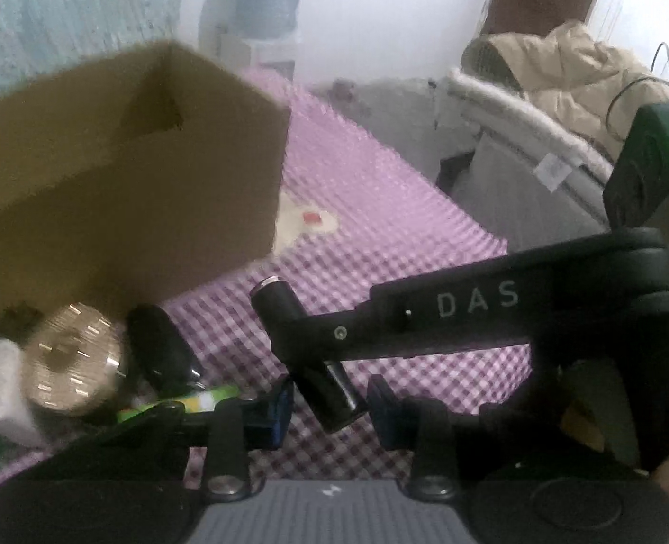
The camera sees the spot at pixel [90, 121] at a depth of 27.4 cm.
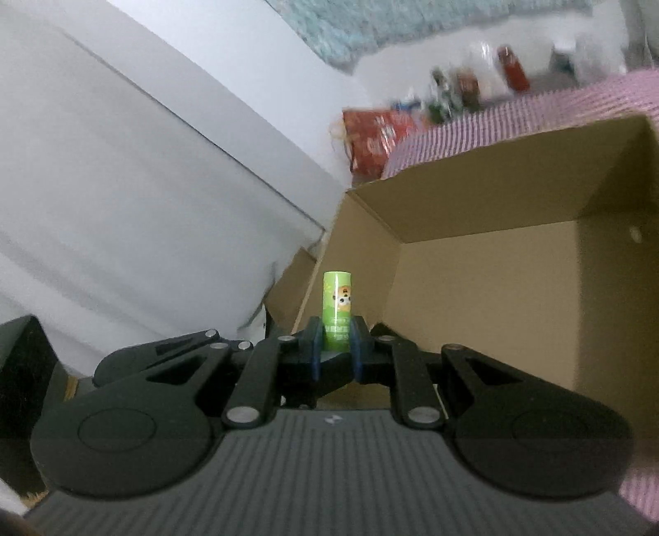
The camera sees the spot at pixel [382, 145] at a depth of 100.6 cm.
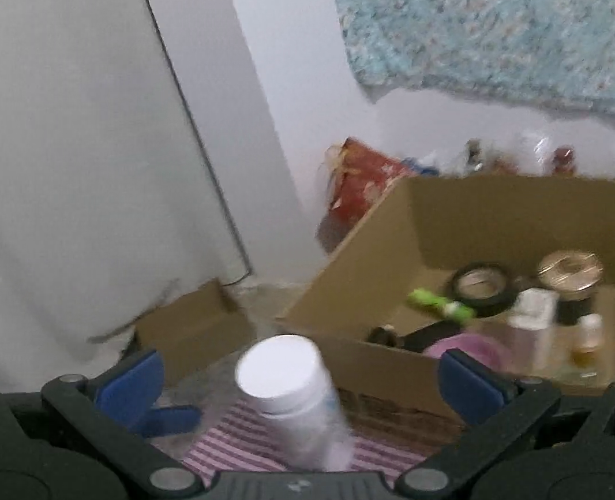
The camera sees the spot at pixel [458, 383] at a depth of 11.0 cm.
